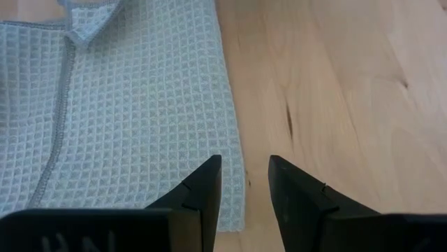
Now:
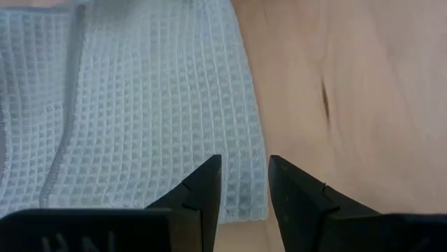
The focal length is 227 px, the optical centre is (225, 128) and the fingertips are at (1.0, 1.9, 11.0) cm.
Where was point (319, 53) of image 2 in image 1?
[285, 78]
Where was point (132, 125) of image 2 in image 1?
[121, 142]
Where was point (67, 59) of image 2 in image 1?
[60, 73]
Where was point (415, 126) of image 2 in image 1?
[361, 140]
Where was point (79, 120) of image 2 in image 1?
[69, 137]
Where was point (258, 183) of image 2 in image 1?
[236, 197]
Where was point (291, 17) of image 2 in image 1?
[261, 47]
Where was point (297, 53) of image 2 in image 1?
[266, 78]
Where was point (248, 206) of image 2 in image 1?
[228, 217]
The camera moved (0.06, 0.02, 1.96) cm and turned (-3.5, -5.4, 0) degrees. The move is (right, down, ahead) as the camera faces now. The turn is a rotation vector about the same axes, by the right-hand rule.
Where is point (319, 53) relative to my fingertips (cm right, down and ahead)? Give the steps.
Same point in image 1: (285, 78)
Lens distortion: small
With the camera's turn undone = (285, 78) rotated by (3.5, 5.4, 0) degrees = (310, 61)
Shift in x = 310 - 319 = -9 px, too small to triangulate
Depth by eye: about 14.7 cm
Right of the camera = (x - centre x) * depth / focal length = (319 - 225) * 14.7 / 227 = 6.1 cm
Down from the camera = (y - centre y) * depth / focal length = (53 - 128) * 14.7 / 227 = -4.9 cm
Offset = (right, down, depth) - fingertips = (6.1, -4.9, 14.7) - (1.0, 1.9, 11.0) = (5.1, -6.8, 3.7) cm
Would the fingertips close on that exact spot? no
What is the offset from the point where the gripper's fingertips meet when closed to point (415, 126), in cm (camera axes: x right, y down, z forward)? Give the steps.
Same point in image 1: (361, 140)
Lens distortion: small
With the camera's turn undone = (361, 140) rotated by (3.5, 5.4, 0) degrees = (392, 126)
Shift in x = 392 - 415 = -23 px
Pixels from centre = 392 - 225 = 167 px
Depth = (focal length * move right - pixels from centre * move ahead) / shift = (227 * 0.06 - 167 * 1.96) / (-23) = (13.62 - 327.32) / (-23) = -313.7 / (-23) = 13.6 cm
Right of the camera: about 11.6 cm
Down from the camera: about -0.1 cm
Offset = (right, down, depth) - fingertips = (11.6, -0.1, 13.6) - (1.0, 1.9, 11.0) = (10.6, -2.0, 2.6) cm
Would the fingertips close on that exact spot? no
